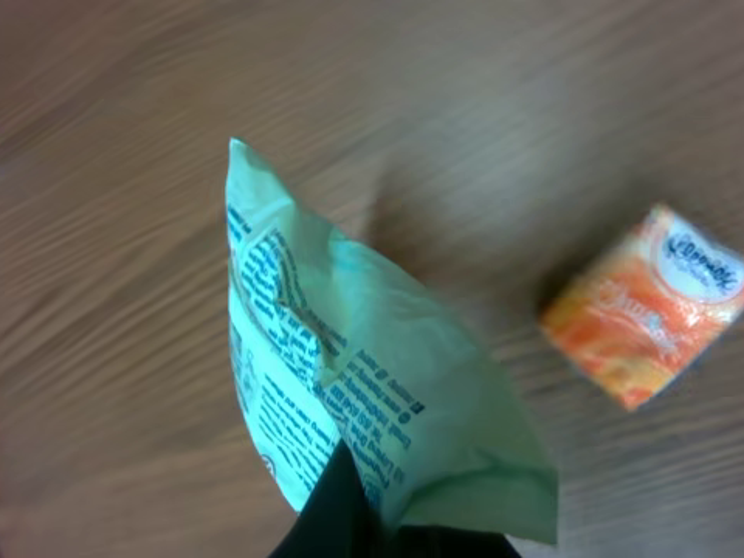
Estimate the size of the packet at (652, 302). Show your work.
True size ≈ 7.1 cm
Endpoints: (583, 369), (714, 244)
Apparent size = √((714 − 583)² + (369 − 244)²) = 181 px
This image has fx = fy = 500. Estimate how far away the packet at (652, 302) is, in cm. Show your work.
Distance = focal length × true size ÷ apparent size = 500 × 7.1 ÷ 181 = 19.6 cm
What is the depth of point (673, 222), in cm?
19.9
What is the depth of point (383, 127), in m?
0.247
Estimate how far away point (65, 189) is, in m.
0.296
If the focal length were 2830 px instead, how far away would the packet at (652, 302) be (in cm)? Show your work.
Distance = focal length × true size ÷ apparent size = 2830 × 7.1 ÷ 181 = 111.0 cm
